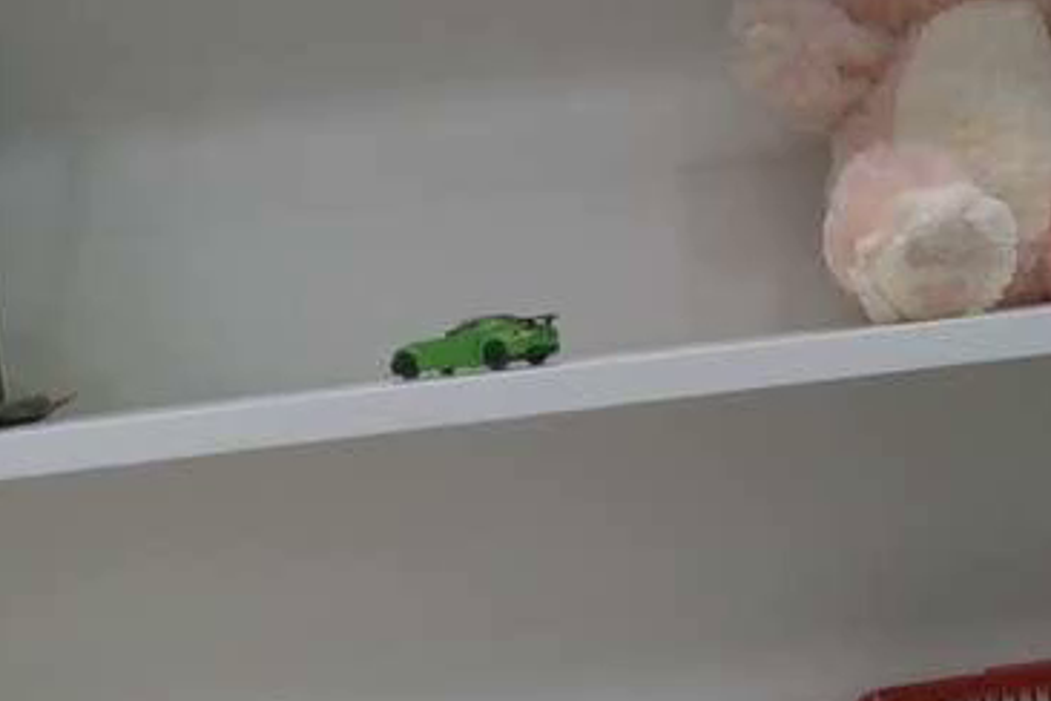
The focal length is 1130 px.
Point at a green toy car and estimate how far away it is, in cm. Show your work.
Pixel: (478, 343)
Endpoints: (395, 355), (557, 335)
Size in pixels = sqrt((557 - 395)**2 + (355 - 335)**2) = 163 px
Real size ~ 7.7 cm
Depth = focal length * real size / size in pixels = 1130 * 7.7 / 163 = 53.4 cm
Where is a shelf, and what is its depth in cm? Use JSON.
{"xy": [437, 409], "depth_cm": 45.0}
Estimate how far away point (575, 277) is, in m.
0.68
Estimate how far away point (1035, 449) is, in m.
0.70
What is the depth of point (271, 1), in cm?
65.8
